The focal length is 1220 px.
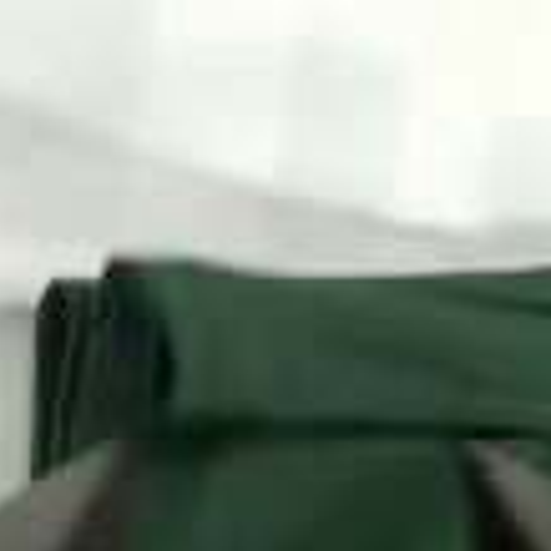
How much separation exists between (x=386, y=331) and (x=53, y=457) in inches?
3.75

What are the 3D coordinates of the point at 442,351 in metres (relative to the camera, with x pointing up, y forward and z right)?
(-0.019, 0.303, 0.042)

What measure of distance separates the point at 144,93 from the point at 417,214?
3.52 inches

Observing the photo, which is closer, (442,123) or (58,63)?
(58,63)

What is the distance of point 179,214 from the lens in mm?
250

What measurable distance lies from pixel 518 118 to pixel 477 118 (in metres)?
0.018

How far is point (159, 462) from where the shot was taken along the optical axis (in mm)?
248

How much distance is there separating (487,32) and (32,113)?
5.52 inches

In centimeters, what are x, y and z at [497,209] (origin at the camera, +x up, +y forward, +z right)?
(1.8, 32.5, 6.0)

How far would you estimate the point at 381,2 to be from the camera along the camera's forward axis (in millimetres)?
286

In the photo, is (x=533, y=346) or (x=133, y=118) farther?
(x=533, y=346)

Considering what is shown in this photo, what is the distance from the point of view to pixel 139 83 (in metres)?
0.240

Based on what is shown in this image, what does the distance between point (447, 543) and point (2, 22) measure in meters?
0.167

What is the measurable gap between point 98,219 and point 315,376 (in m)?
0.066

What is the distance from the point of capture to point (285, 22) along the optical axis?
0.265 metres

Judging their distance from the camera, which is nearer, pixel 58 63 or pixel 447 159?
pixel 58 63

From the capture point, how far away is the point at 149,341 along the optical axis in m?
0.241

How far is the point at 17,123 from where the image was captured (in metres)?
0.221

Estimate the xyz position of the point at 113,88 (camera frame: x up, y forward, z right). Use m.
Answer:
(0.036, 0.235, -0.031)

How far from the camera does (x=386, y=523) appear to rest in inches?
11.43

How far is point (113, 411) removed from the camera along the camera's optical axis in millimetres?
239
